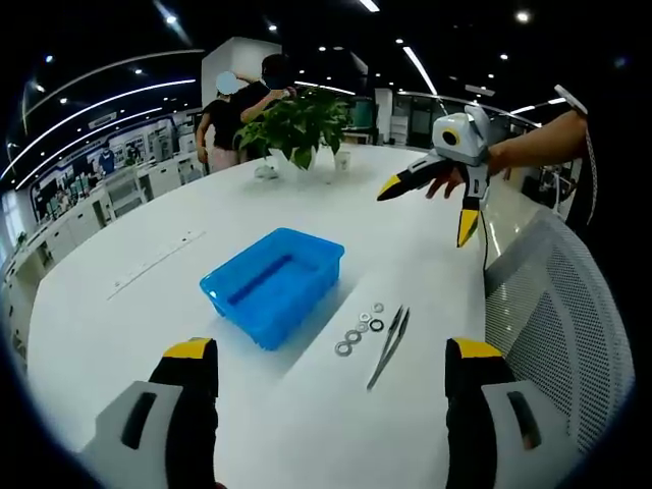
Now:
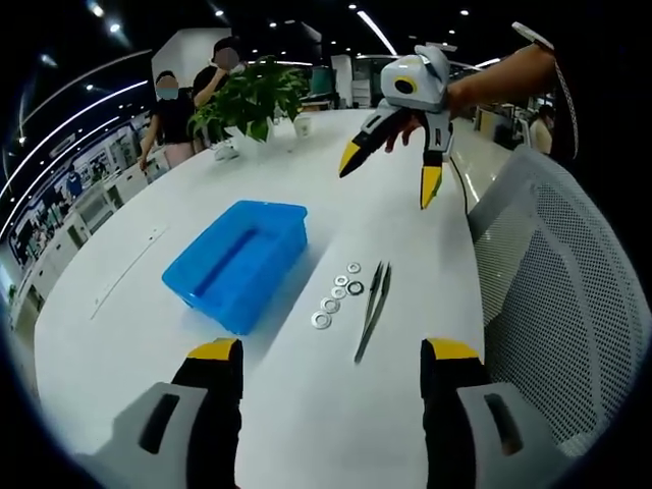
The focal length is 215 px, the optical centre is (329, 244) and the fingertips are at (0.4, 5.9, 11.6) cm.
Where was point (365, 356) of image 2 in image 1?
[376, 385]
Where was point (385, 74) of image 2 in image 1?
[435, 126]
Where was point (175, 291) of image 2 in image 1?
[210, 298]
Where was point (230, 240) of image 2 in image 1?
[267, 262]
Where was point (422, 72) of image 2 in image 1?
[465, 127]
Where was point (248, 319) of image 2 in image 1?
[277, 337]
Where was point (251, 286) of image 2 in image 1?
[288, 310]
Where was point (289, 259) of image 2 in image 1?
[322, 291]
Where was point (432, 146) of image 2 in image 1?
[471, 193]
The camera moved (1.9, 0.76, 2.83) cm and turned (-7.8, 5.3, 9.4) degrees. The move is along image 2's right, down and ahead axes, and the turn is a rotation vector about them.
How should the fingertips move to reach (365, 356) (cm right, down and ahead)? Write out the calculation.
Same point in image 1: (376, 385)
Lens distortion: too large to triangulate
Estimated depth ≈ 17.1 cm
Right of the camera ≈ 3.1 cm
Down from the camera ≈ 9.9 cm
From the fingertips = (right, down, depth) - fingertips = (3.1, 9.9, 17.1) - (0.4, 5.9, 11.6) = (2.7, 4.0, 5.5) cm
Between the fingers? no
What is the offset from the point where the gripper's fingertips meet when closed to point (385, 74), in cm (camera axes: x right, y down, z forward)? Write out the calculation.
Same point in image 1: (435, 126)
Lens distortion: too large to triangulate
Estimated depth ≈ 18.1 cm
Right of the camera ≈ 6.3 cm
Down from the camera ≈ -19.2 cm
From the fingertips = (right, down, depth) - fingertips = (6.3, -19.2, 18.1) - (0.4, 5.9, 11.6) = (5.9, -25.1, 6.5) cm
Between the fingers? no
